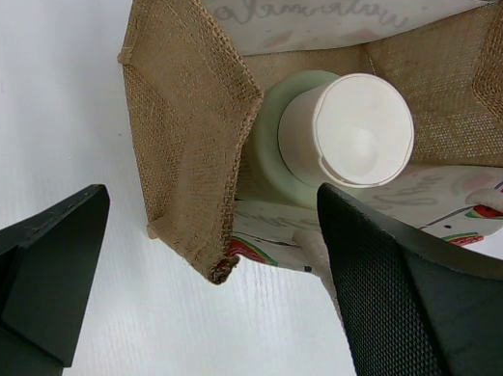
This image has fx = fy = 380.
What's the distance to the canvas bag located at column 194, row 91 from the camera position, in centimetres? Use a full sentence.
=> The estimated depth of the canvas bag located at column 194, row 91 from the camera is 20 centimetres.
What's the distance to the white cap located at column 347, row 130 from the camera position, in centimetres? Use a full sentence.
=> The estimated depth of the white cap located at column 347, row 130 from the camera is 15 centimetres.
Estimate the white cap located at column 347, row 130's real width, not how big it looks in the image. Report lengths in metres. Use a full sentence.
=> For the white cap located at column 347, row 130, the width is 0.06 metres.
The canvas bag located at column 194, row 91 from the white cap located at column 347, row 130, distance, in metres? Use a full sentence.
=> The distance from the canvas bag located at column 194, row 91 to the white cap located at column 347, row 130 is 0.08 metres.
